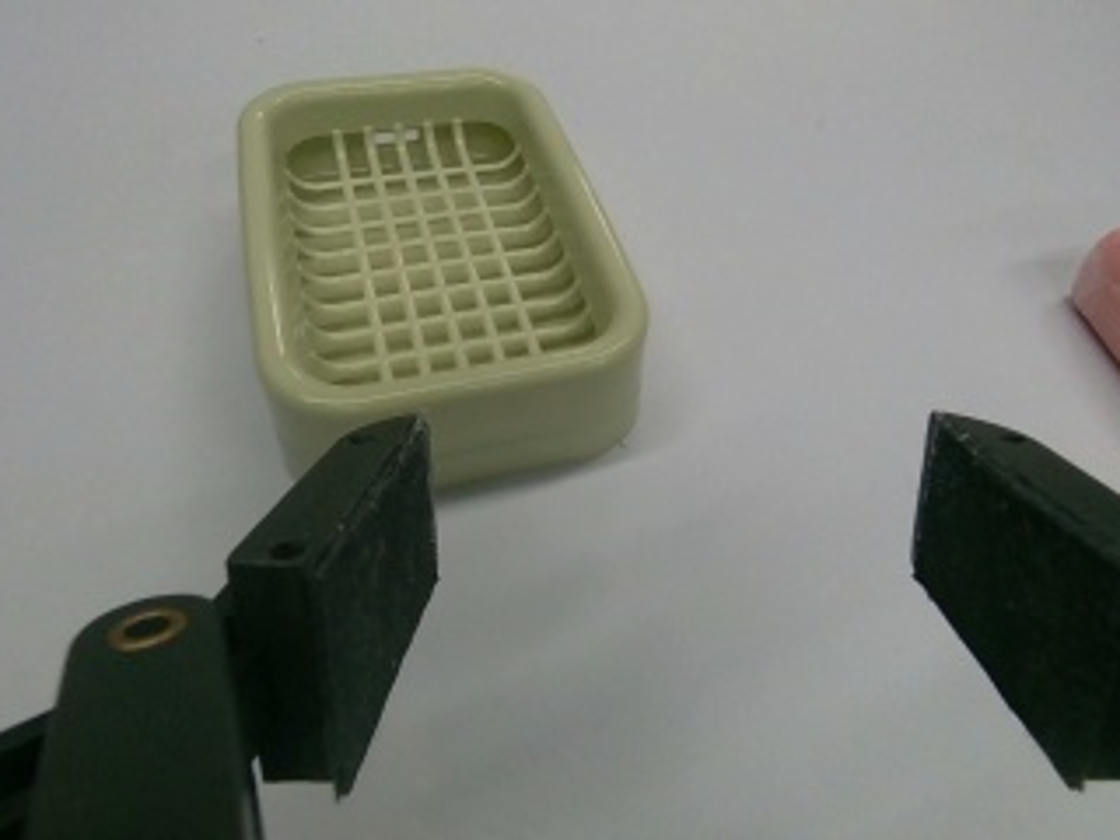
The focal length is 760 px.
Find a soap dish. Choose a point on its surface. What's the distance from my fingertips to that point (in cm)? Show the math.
Where the fingertips would meet: pixel (663, 470), depth ≈ 11.4 cm
Soap dish: pixel (453, 299), depth ≈ 19.2 cm
Ahead = object depth − fingertip depth = 19.2 − 11.4 = 7.8 cm
Right of the fingertips ≈ -4.6 cm
Down from the fingertips ≈ -3.8 cm
Distance = √(ahead² + right² + down²) = √(7.8² + (-4.6)² + (-3.8)²) = 9.8 cm
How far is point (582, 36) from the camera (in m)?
0.306
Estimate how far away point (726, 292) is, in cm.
22.5
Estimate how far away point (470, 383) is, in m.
0.156
